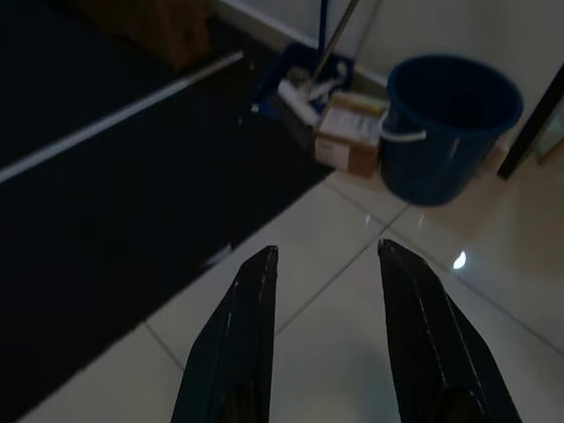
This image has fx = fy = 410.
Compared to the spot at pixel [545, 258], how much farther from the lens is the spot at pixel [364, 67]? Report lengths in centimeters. The gap is 26.7 centimeters.
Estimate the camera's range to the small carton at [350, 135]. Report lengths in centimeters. It's roughly 95.6 centimeters from the lens.
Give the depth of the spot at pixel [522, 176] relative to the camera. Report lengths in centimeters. The spot at pixel [522, 176] sits about 100.7 centimeters away.
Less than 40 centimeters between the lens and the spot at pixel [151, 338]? No
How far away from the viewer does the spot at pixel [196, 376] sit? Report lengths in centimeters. About 7.1 centimeters.
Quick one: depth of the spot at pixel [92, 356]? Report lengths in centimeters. Roughly 77.3 centimeters.
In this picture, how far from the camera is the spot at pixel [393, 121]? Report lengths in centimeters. Its depth is about 88.7 centimeters.
